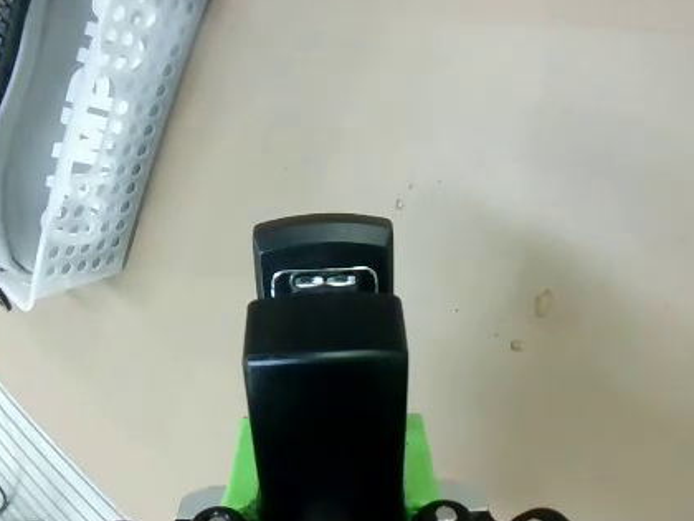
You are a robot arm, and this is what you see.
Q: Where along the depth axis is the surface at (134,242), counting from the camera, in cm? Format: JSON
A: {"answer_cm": 35.4}
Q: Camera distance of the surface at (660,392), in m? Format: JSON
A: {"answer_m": 0.226}
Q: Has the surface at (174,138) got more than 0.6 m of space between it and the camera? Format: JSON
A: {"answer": false}
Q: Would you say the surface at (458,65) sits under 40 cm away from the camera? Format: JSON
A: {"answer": true}
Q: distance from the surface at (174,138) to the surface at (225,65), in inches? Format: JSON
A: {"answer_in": 2.1}
